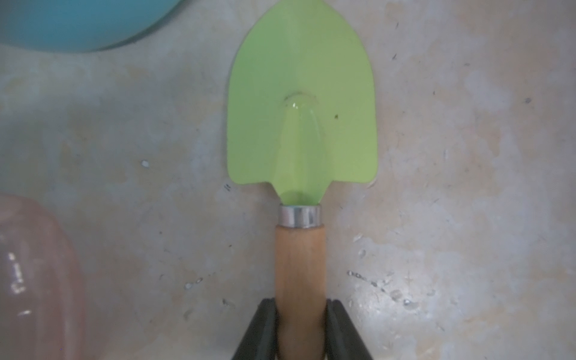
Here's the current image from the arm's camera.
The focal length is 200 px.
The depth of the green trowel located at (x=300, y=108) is 8.8 centimeters.
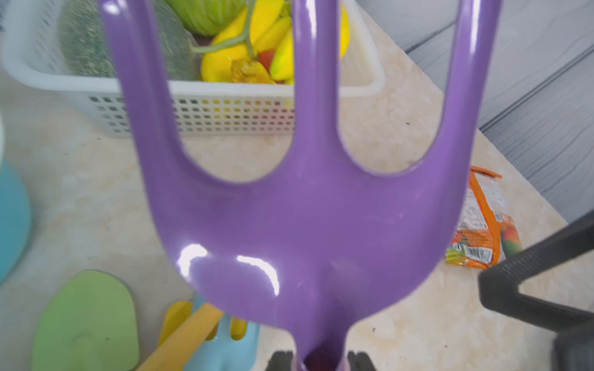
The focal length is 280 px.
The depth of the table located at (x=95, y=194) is 28.8 centimeters.
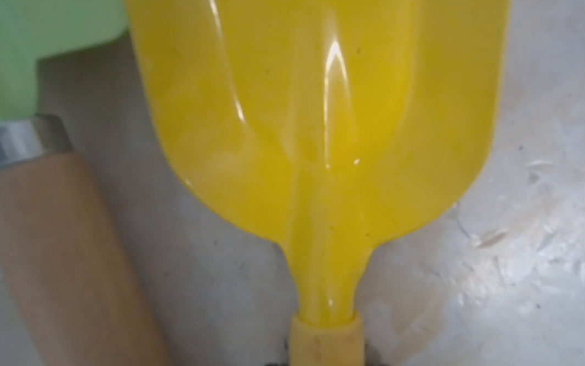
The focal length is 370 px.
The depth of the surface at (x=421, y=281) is 8.4 centimeters.
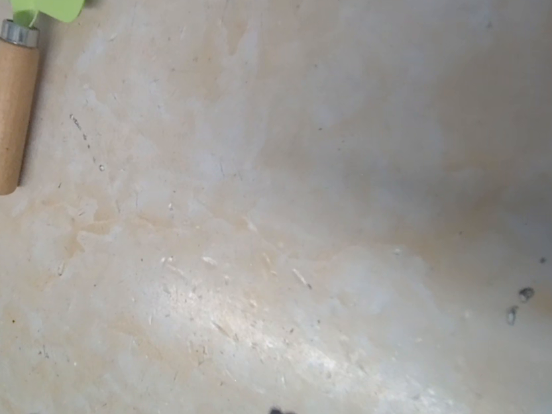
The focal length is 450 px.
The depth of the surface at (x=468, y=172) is 15.1 centimeters.
